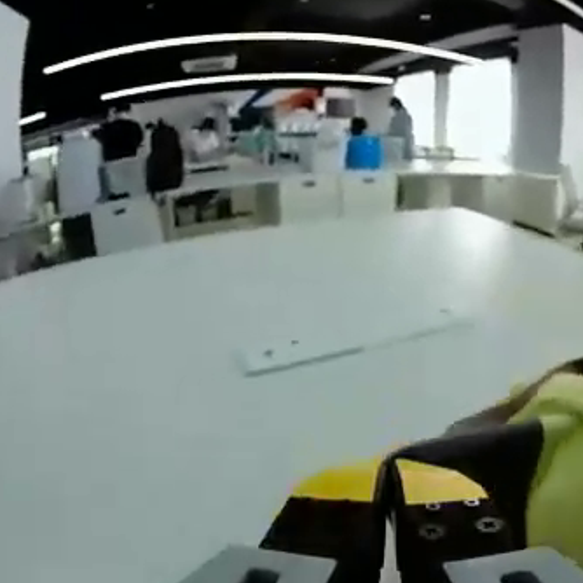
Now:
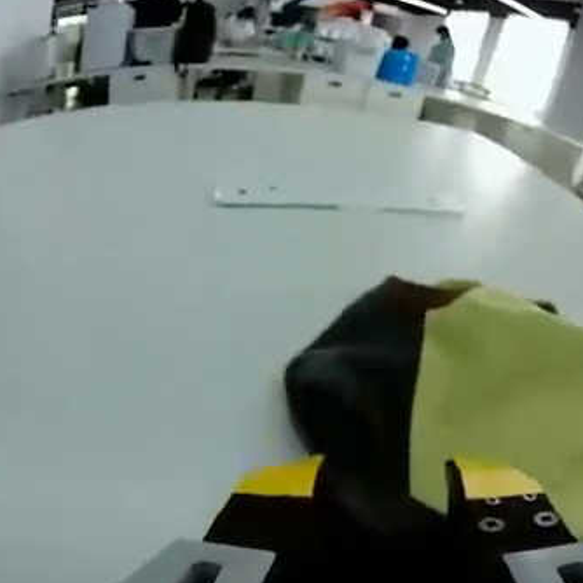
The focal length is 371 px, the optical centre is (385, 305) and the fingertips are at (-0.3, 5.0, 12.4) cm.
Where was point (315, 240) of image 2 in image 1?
[349, 393]
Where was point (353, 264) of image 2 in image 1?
[389, 407]
